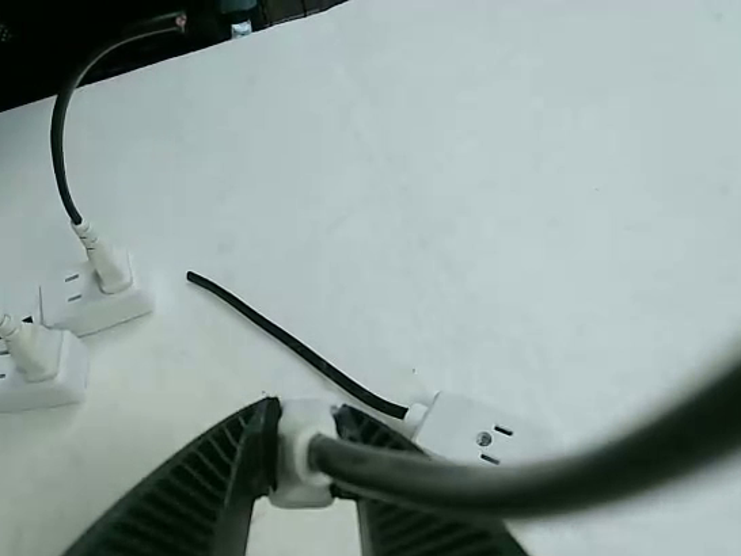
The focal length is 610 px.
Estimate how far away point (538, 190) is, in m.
0.291
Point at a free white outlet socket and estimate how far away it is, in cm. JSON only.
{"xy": [73, 304], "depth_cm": 27.8}
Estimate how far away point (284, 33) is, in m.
0.372
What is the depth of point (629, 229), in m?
0.273
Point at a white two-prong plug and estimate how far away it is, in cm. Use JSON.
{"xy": [34, 369], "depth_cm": 25.6}
